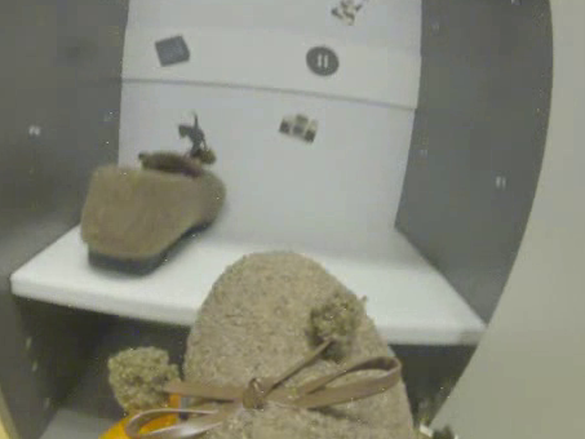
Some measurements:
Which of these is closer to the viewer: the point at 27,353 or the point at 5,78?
point at 5,78

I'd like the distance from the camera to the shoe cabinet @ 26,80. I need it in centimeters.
24.4

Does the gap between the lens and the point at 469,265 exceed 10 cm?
yes

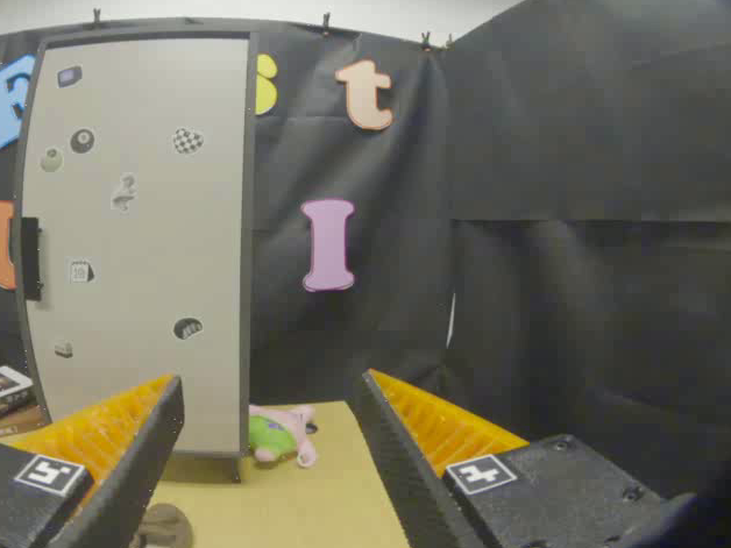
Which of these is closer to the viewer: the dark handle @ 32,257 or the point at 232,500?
dark handle @ 32,257

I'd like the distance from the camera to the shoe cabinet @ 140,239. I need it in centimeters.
48.3

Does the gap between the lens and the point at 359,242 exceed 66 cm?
yes

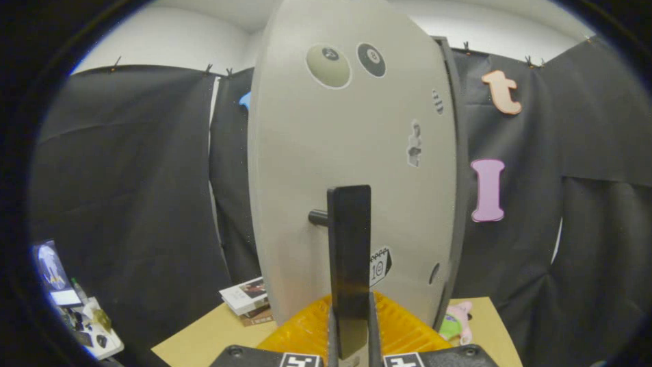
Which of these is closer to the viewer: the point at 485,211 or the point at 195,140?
point at 485,211

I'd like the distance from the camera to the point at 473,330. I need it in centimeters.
47.6

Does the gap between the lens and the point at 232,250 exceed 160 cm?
no

